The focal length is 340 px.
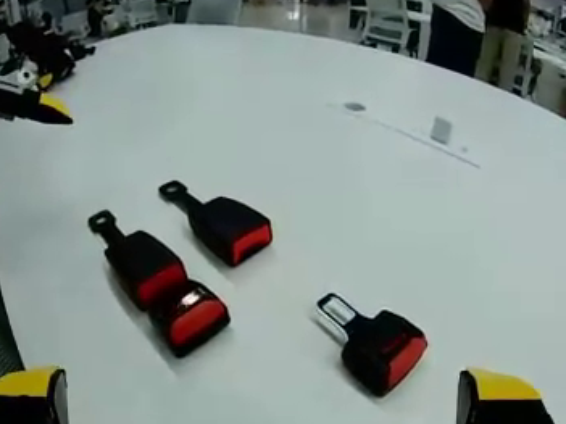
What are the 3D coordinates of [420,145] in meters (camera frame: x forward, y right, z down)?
(0.561, 0.241, -0.117)

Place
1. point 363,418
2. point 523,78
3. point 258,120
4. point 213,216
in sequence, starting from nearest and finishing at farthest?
point 363,418 → point 213,216 → point 258,120 → point 523,78

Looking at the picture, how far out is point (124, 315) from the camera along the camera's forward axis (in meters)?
0.261

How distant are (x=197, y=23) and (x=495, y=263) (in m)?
1.846

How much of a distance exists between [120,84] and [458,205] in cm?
86.1

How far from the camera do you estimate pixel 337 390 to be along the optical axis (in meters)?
0.220

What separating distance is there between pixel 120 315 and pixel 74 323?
44 mm

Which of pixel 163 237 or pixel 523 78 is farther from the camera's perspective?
pixel 523 78

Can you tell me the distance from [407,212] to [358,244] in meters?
0.096

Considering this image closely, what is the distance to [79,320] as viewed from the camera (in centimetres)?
25.0

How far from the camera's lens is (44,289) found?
0.896 ft

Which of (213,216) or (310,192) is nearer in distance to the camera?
(213,216)

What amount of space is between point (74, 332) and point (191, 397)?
0.120 meters

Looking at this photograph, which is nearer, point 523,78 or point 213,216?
point 213,216

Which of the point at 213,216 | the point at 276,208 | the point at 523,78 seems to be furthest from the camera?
the point at 523,78

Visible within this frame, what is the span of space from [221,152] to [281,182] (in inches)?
4.73

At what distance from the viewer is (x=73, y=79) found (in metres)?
0.951

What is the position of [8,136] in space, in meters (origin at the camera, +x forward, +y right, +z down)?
(0.599, -0.632, -0.192)

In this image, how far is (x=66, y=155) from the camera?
0.496m

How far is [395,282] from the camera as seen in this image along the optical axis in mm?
306

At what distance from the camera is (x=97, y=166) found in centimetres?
46.5

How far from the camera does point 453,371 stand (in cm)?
23.0

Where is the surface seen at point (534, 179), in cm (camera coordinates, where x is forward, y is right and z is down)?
(50.8, 46.9, -6.7)
